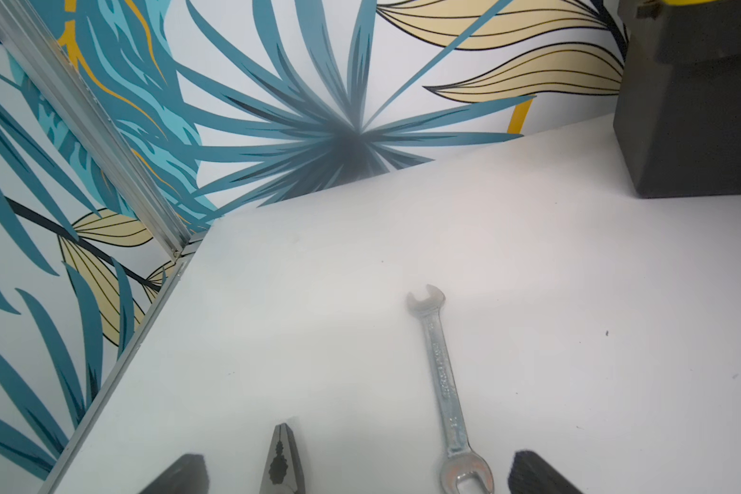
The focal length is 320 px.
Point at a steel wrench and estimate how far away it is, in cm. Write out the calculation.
Pixel: (443, 391)
Edge pixels: (417, 298), (466, 480)
Size in the image = sqrt((466 - 417)**2 + (480 - 298)**2) = 188 px
True size ~ 12.5 cm
Depth = focal length * true size / size in the image = 320 * 12.5 / 188 = 21.3 cm
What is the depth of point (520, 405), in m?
0.188
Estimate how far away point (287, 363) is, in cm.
25.6
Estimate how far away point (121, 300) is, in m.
0.412
